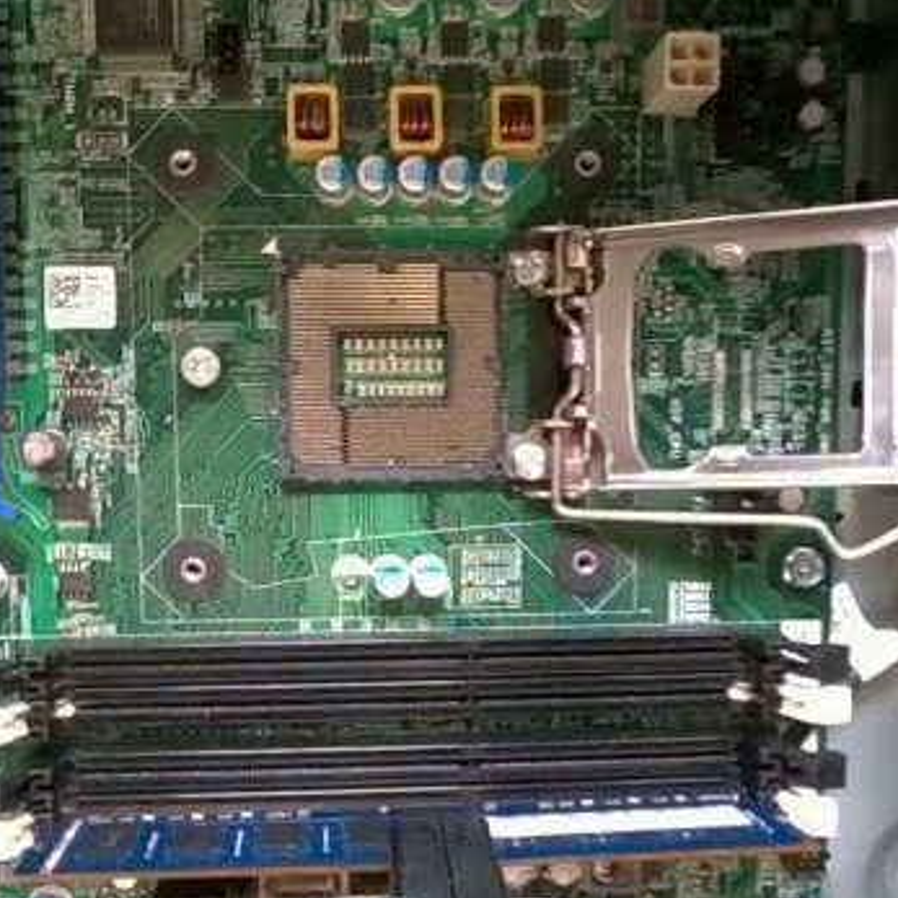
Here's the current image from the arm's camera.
- If the ram were nudged away from the picture's centre line, which way would it travel, right or left?
= left
- With scissors working down from the picture's top, which of the ram or the CPU socket do they reach first?
= the CPU socket
- If the ram were pushed sideways toward the image's nearest edge, would it go right or left?
= left
